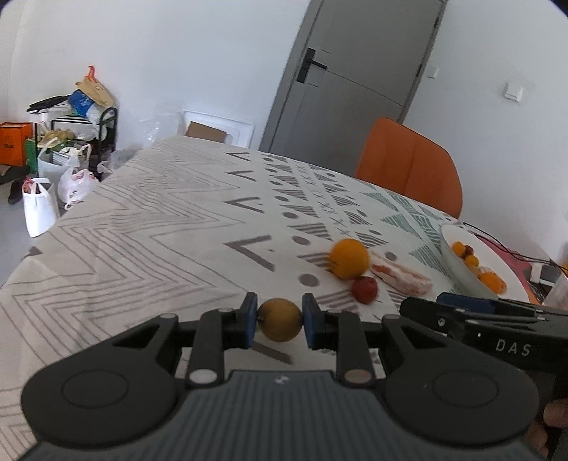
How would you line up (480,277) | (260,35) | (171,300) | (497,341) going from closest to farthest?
(497,341), (171,300), (480,277), (260,35)

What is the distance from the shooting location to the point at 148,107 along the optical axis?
136.2cm

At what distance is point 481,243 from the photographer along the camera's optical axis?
386mm

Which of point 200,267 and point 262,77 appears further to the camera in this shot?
point 262,77

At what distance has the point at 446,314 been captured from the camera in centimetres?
13.2

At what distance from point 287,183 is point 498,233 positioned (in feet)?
3.27

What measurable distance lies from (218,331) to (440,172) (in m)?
0.96

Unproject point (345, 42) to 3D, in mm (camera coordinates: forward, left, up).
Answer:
(1256, -393, 1194)

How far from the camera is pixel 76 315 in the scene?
4.77 inches

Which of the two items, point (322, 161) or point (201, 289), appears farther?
point (322, 161)

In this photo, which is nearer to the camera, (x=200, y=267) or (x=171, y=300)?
(x=171, y=300)

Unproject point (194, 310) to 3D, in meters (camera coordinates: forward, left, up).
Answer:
(0.161, 0.056, -0.048)

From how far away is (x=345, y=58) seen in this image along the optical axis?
52.02 inches

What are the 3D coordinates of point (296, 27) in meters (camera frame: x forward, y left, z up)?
(1.191, -0.088, 1.239)

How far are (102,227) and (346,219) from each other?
0.28 meters

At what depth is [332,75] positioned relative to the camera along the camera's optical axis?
1385mm

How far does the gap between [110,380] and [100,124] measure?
5.485 ft

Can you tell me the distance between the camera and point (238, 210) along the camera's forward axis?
0.28 metres

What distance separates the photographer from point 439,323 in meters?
0.13

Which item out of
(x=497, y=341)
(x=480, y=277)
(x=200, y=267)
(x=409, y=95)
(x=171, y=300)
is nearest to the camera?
(x=497, y=341)

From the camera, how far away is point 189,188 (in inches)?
11.24

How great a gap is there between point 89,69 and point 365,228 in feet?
6.04

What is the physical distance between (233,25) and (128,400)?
170.2cm
